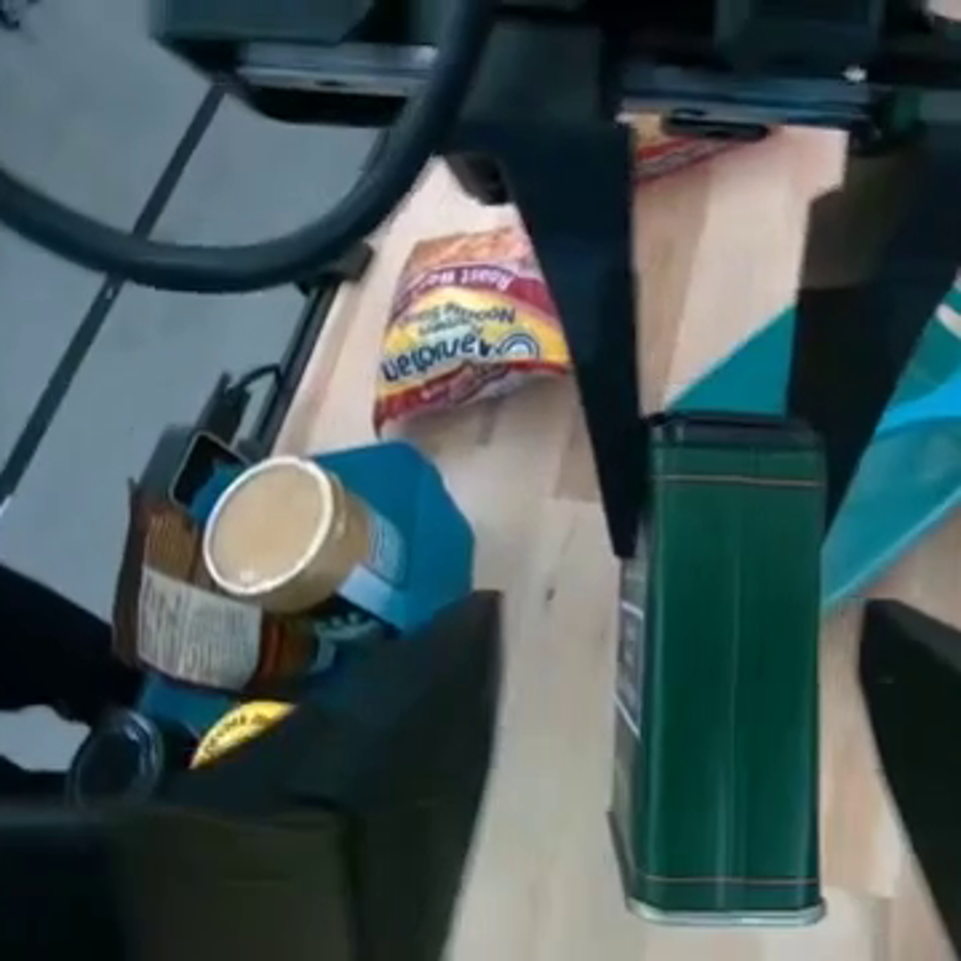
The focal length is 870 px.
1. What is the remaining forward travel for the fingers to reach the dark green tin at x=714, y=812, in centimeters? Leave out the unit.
1.4
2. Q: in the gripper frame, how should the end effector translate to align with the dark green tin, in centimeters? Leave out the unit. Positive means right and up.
[0.7, -4.1]
